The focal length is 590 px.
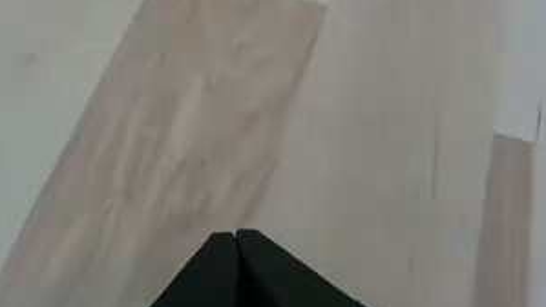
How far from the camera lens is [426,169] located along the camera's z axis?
136 mm

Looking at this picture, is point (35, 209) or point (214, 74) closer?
point (35, 209)

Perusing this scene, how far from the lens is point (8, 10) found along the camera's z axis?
147mm

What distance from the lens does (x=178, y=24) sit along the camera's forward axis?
0.15 m

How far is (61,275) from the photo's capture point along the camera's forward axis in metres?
0.11

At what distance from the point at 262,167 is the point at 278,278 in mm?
50

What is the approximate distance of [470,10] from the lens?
16.2 cm

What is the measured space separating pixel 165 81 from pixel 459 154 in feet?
0.23

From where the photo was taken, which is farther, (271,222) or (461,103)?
(461,103)

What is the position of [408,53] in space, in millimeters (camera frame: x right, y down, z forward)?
(32, -24, 152)

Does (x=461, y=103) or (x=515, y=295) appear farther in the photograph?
(x=461, y=103)

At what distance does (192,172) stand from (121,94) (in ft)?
0.09

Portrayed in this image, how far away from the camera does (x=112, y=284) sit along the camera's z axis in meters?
0.11

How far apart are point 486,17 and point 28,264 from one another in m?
0.13

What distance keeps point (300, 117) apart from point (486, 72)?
0.156 ft

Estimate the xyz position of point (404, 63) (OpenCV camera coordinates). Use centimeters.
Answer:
(3.1, -2.2, 15.1)

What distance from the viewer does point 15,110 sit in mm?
132

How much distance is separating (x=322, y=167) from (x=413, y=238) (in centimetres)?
2.4

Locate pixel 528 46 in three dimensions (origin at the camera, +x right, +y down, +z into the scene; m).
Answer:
(0.062, -0.026, 0.157)

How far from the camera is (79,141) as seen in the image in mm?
130

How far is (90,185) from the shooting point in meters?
0.12
